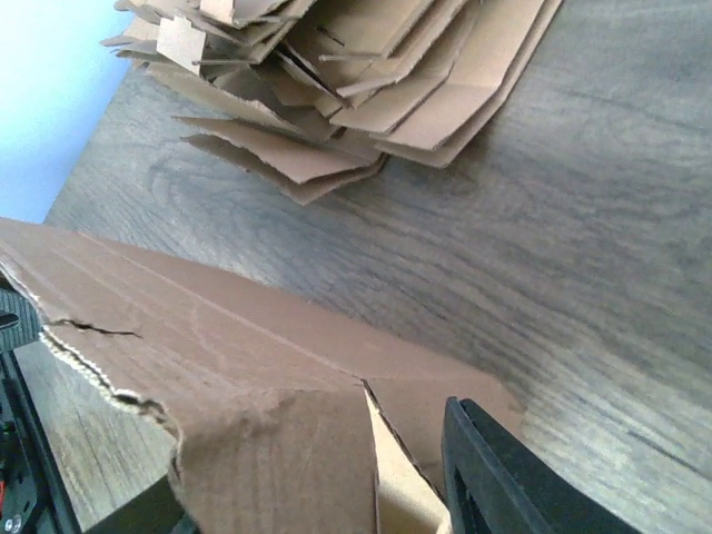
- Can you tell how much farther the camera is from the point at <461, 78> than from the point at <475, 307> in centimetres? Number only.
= 3.9
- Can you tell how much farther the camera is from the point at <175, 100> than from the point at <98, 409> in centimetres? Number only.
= 9.8
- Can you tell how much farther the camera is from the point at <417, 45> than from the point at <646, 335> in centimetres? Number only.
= 8.2
